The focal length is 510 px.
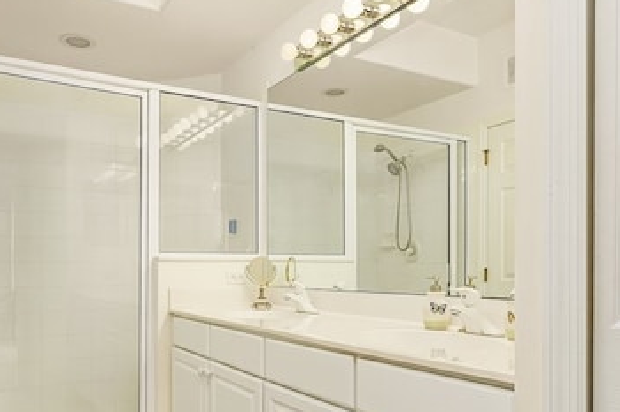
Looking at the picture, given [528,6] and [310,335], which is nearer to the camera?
[528,6]

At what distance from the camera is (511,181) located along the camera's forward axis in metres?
1.63

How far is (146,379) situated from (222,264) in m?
0.68

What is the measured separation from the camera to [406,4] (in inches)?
81.9

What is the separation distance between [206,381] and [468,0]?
1.65 m

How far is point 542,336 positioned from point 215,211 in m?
2.10

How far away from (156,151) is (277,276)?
879mm

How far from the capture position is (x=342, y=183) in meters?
2.39

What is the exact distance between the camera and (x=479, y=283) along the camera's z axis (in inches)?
68.3

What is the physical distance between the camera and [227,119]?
285cm

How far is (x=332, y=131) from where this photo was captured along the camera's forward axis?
8.04ft

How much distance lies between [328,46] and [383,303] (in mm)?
1186

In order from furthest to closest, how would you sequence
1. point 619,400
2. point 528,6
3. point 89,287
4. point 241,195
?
point 241,195 → point 89,287 → point 528,6 → point 619,400

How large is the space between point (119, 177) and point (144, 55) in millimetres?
946

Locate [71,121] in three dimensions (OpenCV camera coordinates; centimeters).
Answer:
(-114, -40, 240)

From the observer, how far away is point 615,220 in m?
0.82

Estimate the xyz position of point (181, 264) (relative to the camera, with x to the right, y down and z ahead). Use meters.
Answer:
(-0.64, 0.29, 2.45)

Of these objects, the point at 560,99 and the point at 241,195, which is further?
the point at 241,195

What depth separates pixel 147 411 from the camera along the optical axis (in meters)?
2.31

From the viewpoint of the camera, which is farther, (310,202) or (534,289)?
(310,202)

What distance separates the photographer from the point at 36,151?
90.2 inches

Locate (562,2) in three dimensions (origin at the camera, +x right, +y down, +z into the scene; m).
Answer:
(0.38, -0.30, 0.88)

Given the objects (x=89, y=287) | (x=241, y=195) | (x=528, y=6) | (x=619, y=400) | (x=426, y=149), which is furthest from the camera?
(x=241, y=195)
